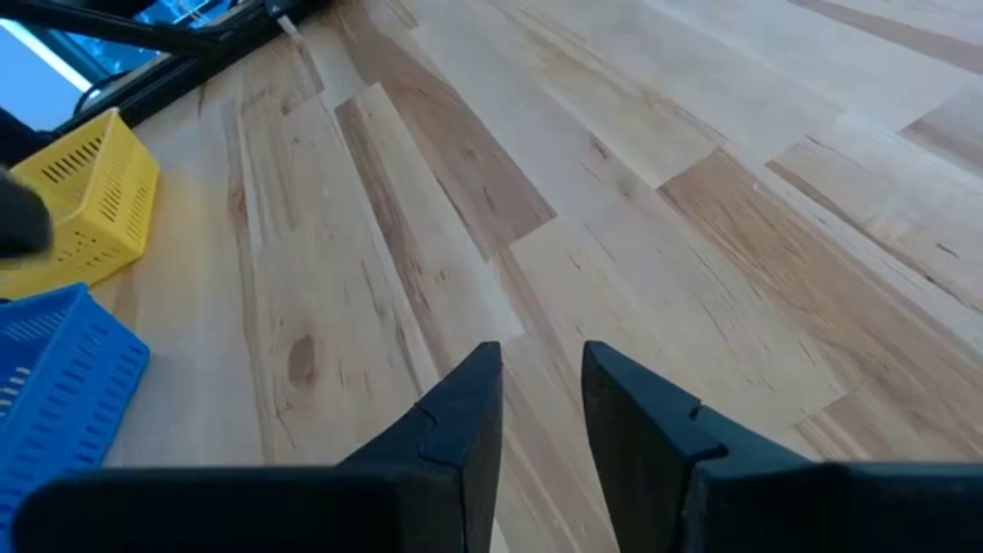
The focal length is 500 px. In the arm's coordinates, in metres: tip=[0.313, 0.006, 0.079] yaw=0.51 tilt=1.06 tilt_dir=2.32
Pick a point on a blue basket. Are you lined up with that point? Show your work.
Blue basket: at (72, 355)
Going straight down, the gripper lands at: (628, 476)
Error right in the picture ≈ -0.271 m
Error up in the picture ≈ 0.073 m
Picture right, in the arm's axes = (cos(yaw), sin(yaw)) = (cos(0.51), sin(0.51)) = (0.873, 0.488)
Picture up, in the arm's axes = (-sin(yaw), cos(yaw)) = (-0.488, 0.873)
Move = error right × picture right + error up × picture up = -0.271 × (0.873, 0.488) + 0.073 × (-0.488, 0.873) = (-0.272, -0.069) m
New position = tip + move = (0.313, 0.006) + (-0.272, -0.069) = (0.041, -0.063) m
Distance to move = √((-0.272)² + (-0.069)²) = 0.281 m
Lined up (within 0.02 m)? 0.281 ≥ 0.02, so no
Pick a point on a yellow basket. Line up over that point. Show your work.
Yellow basket: at (108, 166)
Going straight down, the gripper lands at: (628, 476)
Error right in the picture ≈ -0.340 m
Error up in the picture ≈ 0.240 m
Picture right, in the arm's axes = (cos(yaw), sin(yaw)) = (cos(0.51), sin(0.51)) = (0.873, 0.488)
Picture up, in the arm's axes = (-sin(yaw), cos(yaw)) = (-0.488, 0.873)
Move = error right × picture right + error up × picture up = -0.340 × (0.873, 0.488) + 0.240 × (-0.488, 0.873) = (-0.414, 0.044) m
New position = tip + move = (0.313, 0.006) + (-0.414, 0.044) = (-0.101, 0.050) m
Distance to move = √((-0.414)² + 0.044²) = 0.416 m
Lined up already (within 0.02 m)? 0.416 ≥ 0.02, so no
